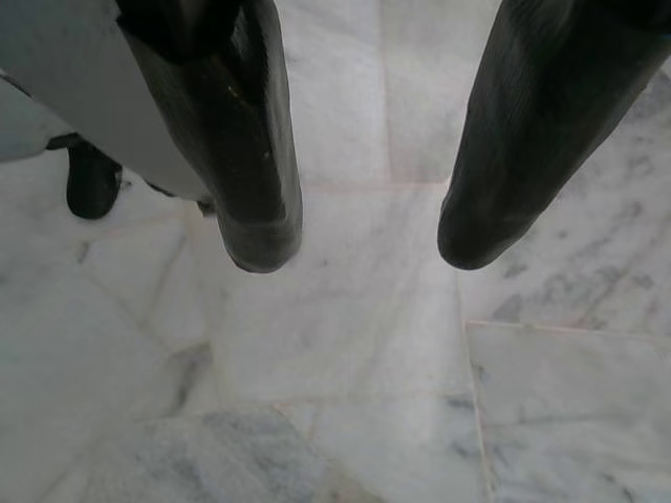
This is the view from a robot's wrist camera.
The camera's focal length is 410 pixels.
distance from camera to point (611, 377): 0.63 m
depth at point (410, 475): 0.61 m
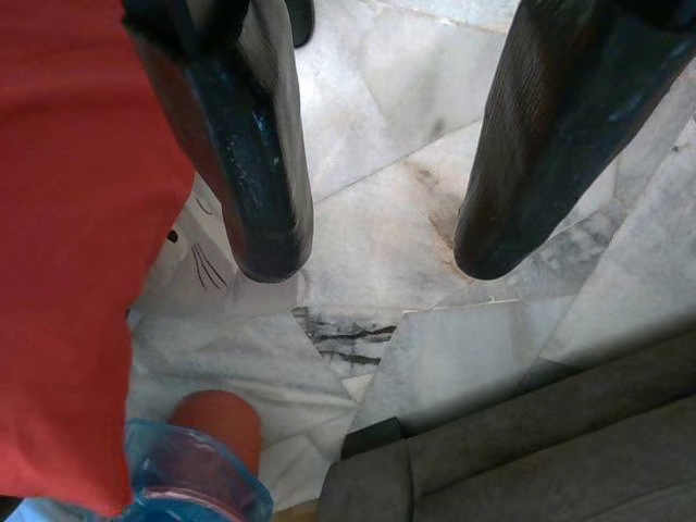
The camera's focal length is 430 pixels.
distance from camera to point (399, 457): 0.79 m
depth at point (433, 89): 0.64 m
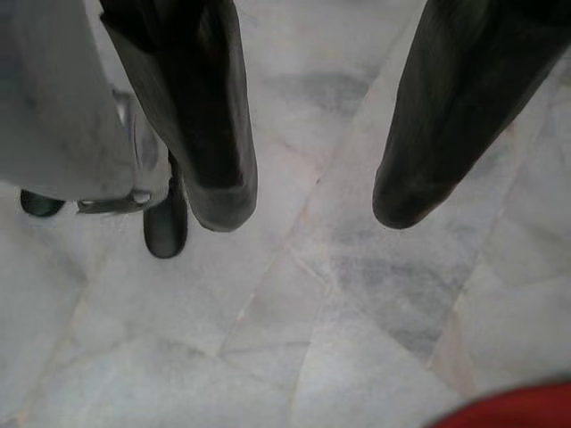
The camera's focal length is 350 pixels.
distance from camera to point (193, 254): 0.59 m
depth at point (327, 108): 0.63 m
